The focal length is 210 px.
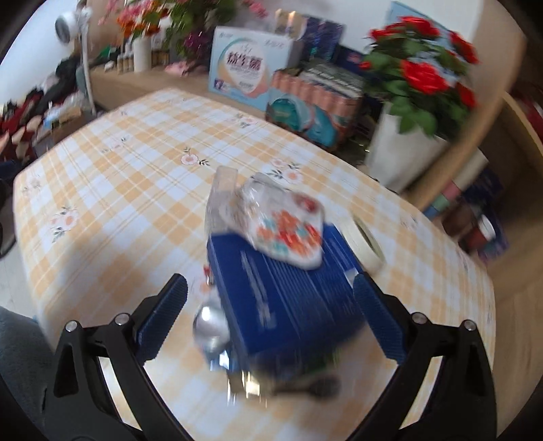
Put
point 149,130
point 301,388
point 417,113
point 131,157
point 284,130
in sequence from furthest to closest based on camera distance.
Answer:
point 284,130
point 149,130
point 131,157
point 417,113
point 301,388

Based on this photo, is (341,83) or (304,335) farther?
(341,83)

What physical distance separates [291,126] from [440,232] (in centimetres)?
43.9

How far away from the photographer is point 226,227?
190 millimetres

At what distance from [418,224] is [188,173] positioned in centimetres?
45.1

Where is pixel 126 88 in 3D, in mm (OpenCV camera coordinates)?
(-665, -591, 640)

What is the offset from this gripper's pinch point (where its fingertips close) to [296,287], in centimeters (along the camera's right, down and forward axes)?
(2.0, 2.3, 4.2)

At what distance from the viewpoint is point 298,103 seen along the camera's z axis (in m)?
0.41

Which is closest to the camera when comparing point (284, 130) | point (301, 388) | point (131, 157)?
point (301, 388)

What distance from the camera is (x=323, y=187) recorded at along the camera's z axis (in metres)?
0.35

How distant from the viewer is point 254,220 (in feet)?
0.67

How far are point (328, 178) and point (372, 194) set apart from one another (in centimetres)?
9.7

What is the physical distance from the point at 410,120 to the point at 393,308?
1.040 feet

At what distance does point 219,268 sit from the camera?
158 millimetres

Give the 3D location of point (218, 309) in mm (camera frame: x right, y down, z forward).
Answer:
(-51, 87, 182)

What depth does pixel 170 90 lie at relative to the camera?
1.637 ft

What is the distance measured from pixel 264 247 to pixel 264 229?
2.3 centimetres

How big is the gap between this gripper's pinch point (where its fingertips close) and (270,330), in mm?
45

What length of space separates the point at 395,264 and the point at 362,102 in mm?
379

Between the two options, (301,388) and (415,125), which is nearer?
(301,388)

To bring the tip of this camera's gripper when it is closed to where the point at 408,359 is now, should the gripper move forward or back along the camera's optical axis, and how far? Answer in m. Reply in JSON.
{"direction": "back", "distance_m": 0.086}

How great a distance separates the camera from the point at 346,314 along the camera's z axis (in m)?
0.17

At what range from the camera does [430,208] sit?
40.1cm

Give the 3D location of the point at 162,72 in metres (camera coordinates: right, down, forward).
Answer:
(-0.517, -0.692, 0.712)

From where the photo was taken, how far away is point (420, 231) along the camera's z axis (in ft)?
1.15

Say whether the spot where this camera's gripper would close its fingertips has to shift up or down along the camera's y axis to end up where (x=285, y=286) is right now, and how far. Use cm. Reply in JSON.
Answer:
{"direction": "down", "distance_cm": 2.1}

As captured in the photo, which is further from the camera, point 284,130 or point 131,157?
point 284,130
